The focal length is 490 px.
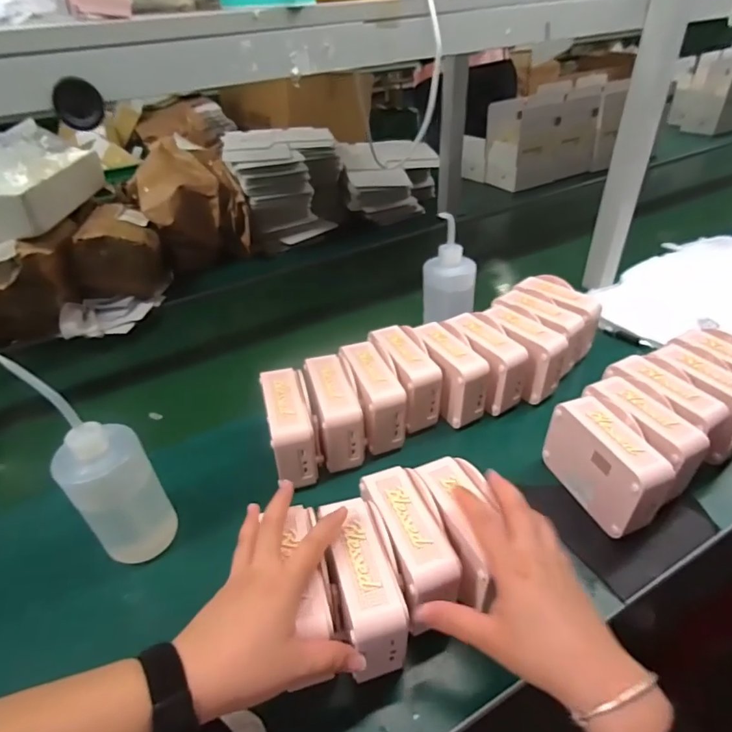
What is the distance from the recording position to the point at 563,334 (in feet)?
2.079

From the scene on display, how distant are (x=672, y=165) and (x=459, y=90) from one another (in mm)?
1002

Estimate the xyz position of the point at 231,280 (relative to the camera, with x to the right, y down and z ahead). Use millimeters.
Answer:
(-288, -181, 1040)

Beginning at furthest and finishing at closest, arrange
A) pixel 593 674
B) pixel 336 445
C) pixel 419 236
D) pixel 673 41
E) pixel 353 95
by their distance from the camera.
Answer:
pixel 353 95 > pixel 419 236 > pixel 673 41 > pixel 336 445 > pixel 593 674

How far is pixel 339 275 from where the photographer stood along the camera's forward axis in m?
1.181

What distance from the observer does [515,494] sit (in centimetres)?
42.1

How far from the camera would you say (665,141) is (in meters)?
1.640

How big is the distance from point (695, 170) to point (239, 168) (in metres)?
1.461

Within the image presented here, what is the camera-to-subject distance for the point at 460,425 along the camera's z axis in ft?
2.063

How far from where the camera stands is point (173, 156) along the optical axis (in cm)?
104.1

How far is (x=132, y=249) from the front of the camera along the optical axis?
899mm

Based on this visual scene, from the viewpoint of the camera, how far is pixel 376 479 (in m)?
0.466

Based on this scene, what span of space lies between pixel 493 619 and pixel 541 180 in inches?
48.18

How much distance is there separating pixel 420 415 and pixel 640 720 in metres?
0.373

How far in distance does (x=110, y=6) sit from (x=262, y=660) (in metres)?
0.534

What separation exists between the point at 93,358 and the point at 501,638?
778 mm

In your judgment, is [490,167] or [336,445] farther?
[490,167]

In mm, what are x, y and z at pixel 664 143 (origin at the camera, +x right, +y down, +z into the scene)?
(995, -741, 1640)

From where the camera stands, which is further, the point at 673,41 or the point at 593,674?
the point at 673,41

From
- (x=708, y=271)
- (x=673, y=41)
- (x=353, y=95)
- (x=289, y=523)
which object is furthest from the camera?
(x=353, y=95)

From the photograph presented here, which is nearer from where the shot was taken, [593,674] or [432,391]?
[593,674]

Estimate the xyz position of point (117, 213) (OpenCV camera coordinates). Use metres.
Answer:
(-0.487, -0.298, 0.953)

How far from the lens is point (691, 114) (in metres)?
1.652
